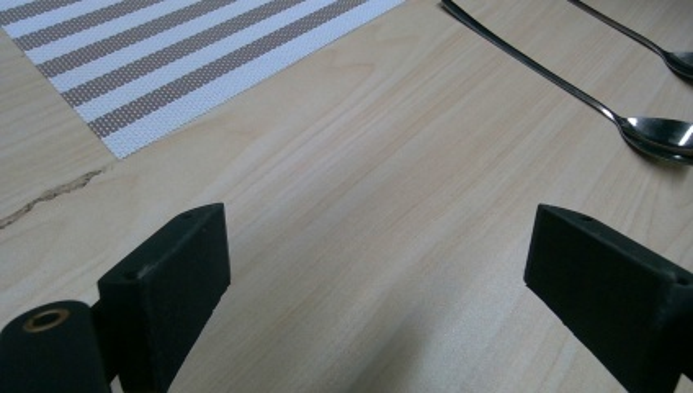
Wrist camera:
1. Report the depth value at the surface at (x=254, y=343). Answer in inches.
4.9 inches
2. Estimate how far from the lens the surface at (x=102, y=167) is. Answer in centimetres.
14.7 centimetres
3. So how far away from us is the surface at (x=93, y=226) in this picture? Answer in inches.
5.3 inches
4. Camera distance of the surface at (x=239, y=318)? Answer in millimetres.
127 millimetres
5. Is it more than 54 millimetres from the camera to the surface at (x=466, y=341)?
yes
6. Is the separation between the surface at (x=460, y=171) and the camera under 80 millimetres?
no
